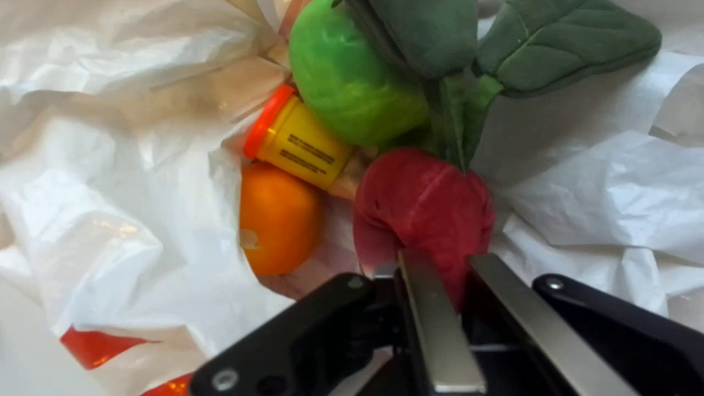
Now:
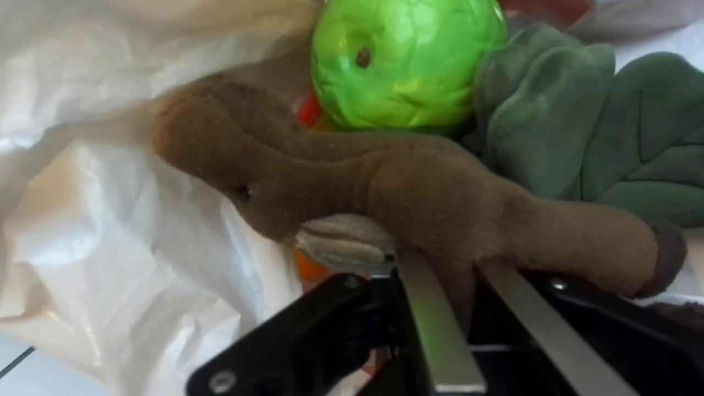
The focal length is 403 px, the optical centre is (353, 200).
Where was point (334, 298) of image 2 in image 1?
on the gripper
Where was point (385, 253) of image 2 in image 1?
moved
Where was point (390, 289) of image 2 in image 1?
on the gripper
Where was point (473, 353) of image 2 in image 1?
on the gripper
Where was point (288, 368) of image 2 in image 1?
on the gripper
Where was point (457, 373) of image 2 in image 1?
on the gripper
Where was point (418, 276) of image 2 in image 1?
on the gripper
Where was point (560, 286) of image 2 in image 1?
on the gripper
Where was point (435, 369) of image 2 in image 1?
on the gripper
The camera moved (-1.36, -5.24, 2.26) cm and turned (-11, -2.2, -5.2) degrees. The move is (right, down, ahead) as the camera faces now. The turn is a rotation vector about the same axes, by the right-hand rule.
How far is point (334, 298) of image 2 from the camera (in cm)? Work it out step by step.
Same point in image 1: it moves with the camera, so can't triangulate
Depth: about 10.9 cm
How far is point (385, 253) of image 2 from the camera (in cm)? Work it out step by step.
Same point in image 1: it moved, so can't triangulate
Depth: about 13.1 cm
